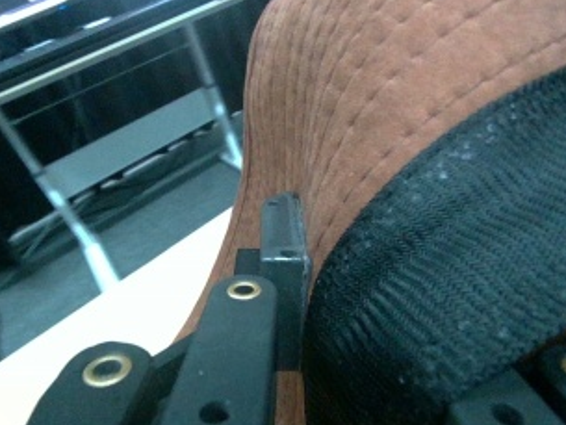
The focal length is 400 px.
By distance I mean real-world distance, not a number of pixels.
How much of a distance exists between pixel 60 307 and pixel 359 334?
1.65 metres

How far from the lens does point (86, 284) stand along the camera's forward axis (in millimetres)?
1514

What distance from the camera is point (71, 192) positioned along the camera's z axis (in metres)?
1.58

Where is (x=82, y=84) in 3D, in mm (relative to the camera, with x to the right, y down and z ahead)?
(-786, -502, 1544)

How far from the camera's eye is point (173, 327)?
15.64 inches

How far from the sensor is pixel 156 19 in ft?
3.45

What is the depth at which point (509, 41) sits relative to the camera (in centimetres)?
8.9

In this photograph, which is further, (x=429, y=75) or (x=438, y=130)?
(x=429, y=75)

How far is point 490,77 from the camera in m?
0.08

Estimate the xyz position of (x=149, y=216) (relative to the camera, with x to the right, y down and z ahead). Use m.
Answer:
(-0.604, 0.017, 1.797)

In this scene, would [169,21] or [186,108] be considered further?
[186,108]

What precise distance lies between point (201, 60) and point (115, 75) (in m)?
0.35

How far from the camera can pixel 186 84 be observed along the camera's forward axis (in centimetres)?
182.0

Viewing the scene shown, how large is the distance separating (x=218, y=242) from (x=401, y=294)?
43.2 cm

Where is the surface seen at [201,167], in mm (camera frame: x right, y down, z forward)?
(-415, -225, 2028)

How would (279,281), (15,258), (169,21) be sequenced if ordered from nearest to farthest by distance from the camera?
(279,281)
(169,21)
(15,258)

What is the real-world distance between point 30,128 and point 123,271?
0.63m

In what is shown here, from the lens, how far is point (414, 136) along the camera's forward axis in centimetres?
7.8

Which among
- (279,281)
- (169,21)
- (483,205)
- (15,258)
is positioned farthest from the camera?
(15,258)

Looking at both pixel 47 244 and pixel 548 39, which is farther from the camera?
pixel 47 244

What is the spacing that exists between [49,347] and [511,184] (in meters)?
0.48

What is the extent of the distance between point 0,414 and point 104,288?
117.3 centimetres

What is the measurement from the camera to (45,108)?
1459 mm
